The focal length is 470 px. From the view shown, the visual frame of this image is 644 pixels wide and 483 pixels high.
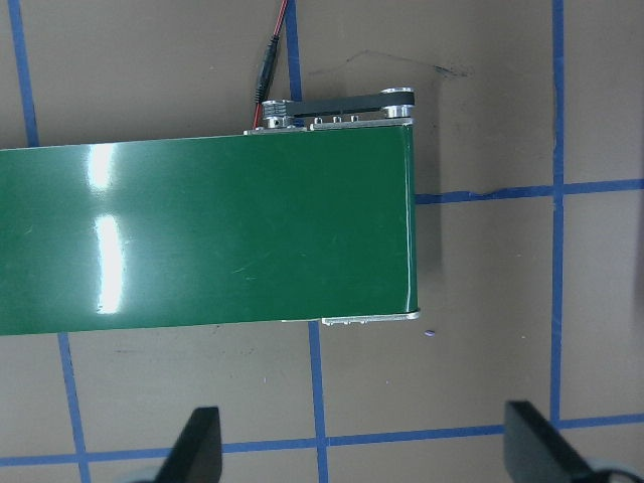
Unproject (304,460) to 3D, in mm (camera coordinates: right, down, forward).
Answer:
(-22, 226, 477)

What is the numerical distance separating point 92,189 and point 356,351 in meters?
0.278

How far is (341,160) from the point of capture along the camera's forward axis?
14.24 inches

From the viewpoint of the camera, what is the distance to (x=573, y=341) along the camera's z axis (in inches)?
18.13

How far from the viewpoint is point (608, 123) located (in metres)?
0.427

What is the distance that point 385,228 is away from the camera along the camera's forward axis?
1.215 ft

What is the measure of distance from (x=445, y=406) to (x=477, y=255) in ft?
0.515

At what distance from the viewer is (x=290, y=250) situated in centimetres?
37.2

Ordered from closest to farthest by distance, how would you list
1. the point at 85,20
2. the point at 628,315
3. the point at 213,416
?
the point at 213,416, the point at 85,20, the point at 628,315

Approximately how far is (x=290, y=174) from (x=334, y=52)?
0.131 meters

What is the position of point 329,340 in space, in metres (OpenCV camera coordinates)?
(0.003, 0.098, 0.457)

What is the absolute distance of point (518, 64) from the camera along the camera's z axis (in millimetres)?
418

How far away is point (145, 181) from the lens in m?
0.366

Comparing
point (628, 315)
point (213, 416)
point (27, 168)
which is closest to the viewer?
point (213, 416)

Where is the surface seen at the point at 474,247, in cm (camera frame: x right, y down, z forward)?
(14.1, 0.6, 44.4)

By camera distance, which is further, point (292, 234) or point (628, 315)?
point (628, 315)

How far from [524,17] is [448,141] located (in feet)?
0.412

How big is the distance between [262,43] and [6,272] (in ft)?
0.940

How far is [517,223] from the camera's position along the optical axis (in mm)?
441

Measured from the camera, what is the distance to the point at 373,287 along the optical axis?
1.231 feet

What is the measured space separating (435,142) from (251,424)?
1.083ft

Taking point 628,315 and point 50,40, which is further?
point 628,315

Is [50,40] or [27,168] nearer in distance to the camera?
[27,168]
